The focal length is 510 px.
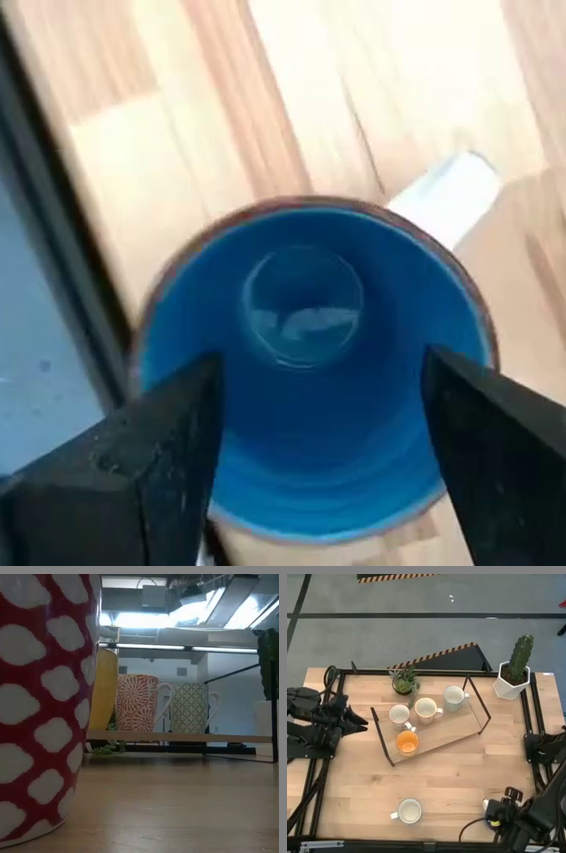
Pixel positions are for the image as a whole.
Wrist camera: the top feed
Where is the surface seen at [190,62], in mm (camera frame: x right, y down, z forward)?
(-38, -92, 209)

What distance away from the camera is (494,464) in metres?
0.080

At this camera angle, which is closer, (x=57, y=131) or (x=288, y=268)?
(x=288, y=268)

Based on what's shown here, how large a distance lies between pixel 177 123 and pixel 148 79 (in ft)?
0.070

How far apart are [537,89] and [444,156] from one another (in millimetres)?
44

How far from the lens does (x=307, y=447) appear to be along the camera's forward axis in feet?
0.495

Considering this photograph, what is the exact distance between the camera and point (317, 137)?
21.2 centimetres

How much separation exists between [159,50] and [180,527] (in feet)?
0.641

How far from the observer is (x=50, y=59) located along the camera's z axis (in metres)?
0.212

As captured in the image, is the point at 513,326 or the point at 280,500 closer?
the point at 280,500

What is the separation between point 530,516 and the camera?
0.071m

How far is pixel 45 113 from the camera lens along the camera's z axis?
218 millimetres

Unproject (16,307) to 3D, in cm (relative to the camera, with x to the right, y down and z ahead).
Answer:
(-56.5, 5.2, 106.1)

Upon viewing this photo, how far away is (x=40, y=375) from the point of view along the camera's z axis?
1.087m

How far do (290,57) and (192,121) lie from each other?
4.8 centimetres

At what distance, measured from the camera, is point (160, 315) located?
11.4cm
